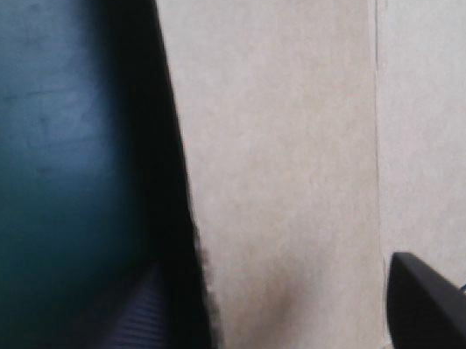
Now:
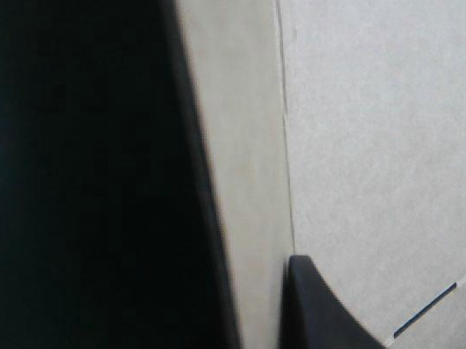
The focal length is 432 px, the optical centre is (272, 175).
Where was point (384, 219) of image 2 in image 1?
[454, 177]
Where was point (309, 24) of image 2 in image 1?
out of view
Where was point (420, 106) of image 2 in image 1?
out of view
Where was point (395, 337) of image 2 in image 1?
hidden
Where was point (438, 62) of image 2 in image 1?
out of view
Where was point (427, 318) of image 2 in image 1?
out of view
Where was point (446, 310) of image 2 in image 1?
out of view
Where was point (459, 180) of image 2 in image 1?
out of view
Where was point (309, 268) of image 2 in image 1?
on the gripper
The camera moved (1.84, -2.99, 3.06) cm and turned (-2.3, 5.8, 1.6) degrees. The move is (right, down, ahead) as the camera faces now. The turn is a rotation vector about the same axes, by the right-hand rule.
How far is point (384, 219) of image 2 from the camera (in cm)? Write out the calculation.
Same point in image 1: (454, 177)
Lens distortion: small
With the camera's turn undone = (454, 177) rotated by (2.3, -5.8, -1.6) degrees = (404, 156)
Parallax in y = 156 - 219 = -63 px
Pixels from centre = 156 - 175 = -19 px
Depth = (focal length * move down - pixels from centre * move ahead) / parallax = (432 * (-2.99) - (-19) * 3.06) / (-63) = (-1291.68 - (-58.14)) / (-63) = -1233.54 / (-63) = 19.6 cm
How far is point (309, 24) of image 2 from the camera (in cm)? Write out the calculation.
Same point in image 1: out of view, so can't triangulate
Estimated depth ~ 14.8 cm
